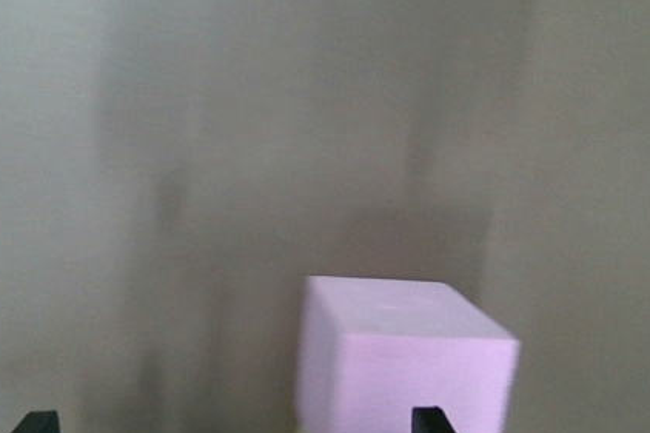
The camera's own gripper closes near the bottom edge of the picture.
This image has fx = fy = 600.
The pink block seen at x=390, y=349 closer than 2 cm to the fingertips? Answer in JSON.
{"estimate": false}
